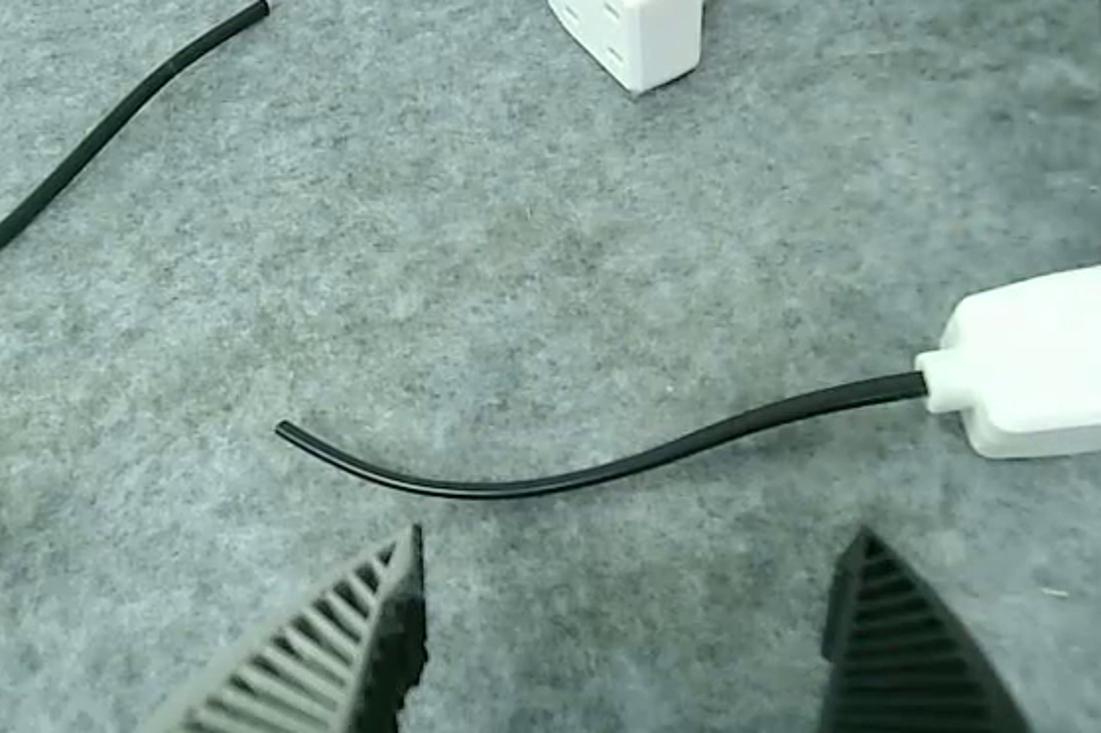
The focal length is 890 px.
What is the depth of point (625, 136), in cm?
21.6
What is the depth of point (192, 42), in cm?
25.4
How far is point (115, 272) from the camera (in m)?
0.225
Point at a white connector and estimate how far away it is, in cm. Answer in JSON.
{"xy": [1044, 359], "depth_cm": 15.5}
